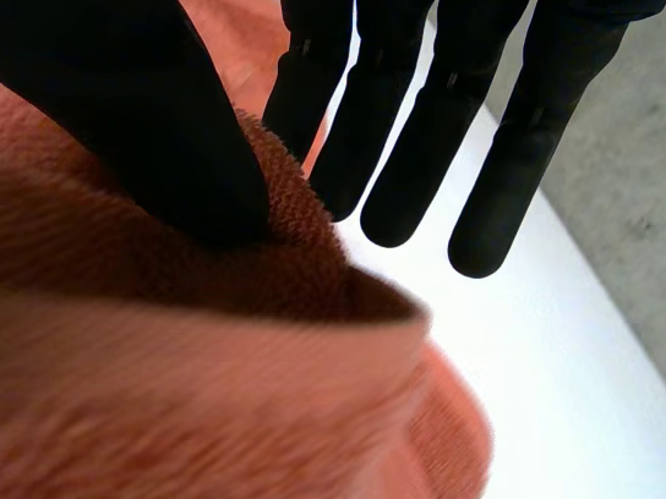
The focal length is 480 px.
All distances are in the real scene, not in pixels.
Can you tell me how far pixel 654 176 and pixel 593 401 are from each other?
27.7 cm

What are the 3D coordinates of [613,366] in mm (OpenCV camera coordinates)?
(298, 124, 510)

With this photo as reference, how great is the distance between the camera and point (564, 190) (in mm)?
623

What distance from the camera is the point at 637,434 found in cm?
47.0

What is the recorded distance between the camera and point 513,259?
0.513 m

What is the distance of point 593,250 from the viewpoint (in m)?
0.601

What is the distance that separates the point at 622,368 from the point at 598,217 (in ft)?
0.615

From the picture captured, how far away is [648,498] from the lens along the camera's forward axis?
42.9cm

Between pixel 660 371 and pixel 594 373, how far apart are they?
0.133 m

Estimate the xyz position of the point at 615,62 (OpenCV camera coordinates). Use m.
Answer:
(0.337, -0.223, 0.581)

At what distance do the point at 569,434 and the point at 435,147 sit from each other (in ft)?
1.266

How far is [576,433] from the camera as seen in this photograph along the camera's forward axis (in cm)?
42.3

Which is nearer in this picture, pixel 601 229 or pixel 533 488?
pixel 533 488

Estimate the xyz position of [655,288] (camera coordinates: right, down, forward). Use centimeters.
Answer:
(37.3, 4.5, 55.7)

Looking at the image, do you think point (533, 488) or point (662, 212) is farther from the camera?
point (662, 212)

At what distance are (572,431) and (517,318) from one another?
0.355ft

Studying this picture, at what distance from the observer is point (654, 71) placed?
55.5cm

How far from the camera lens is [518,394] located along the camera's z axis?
410mm

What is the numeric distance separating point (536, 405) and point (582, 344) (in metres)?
0.123

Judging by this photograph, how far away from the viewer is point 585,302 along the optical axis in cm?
54.6

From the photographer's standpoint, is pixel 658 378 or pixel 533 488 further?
pixel 658 378
